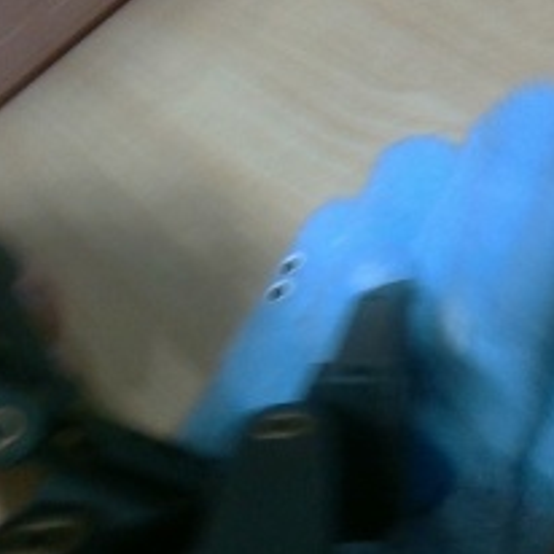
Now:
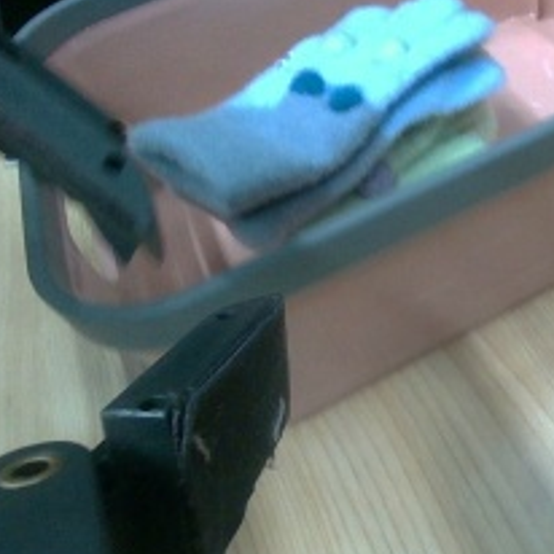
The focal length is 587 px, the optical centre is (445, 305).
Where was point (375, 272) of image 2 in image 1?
out of view
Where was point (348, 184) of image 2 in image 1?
out of view
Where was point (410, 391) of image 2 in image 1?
[93, 50]
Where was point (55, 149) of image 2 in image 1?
moved
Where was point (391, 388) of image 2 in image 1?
[76, 55]
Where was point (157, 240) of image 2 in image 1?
moved
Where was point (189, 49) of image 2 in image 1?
out of view
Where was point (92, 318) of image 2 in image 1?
out of view
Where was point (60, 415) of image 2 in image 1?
out of view
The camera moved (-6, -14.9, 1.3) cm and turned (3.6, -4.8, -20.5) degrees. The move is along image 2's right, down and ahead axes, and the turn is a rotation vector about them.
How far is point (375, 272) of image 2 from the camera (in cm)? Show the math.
Same point in image 1: out of view, so can't triangulate
Depth by eye ≈ 16.7 cm
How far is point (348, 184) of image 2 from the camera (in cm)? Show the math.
Same point in image 1: out of view, so can't triangulate
Depth by eye ≈ 20.6 cm
